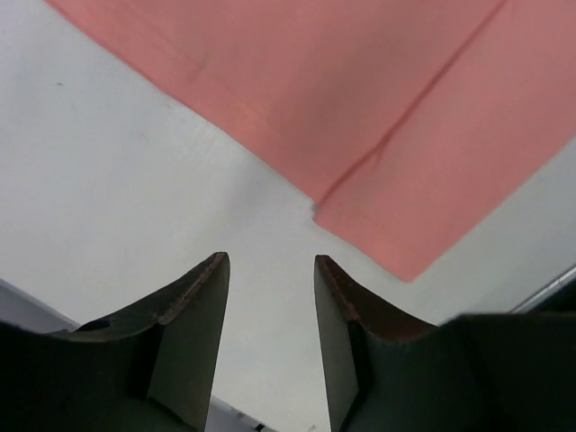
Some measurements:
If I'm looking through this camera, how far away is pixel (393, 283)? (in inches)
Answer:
approx. 11.7 in
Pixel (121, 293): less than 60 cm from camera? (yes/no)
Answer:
yes
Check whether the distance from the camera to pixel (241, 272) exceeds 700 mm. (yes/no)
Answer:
no
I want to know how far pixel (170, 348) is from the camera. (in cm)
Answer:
approx. 7.5 cm
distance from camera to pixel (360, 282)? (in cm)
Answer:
approx. 29.8 cm
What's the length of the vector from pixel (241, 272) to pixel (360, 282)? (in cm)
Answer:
approx. 10.1 cm
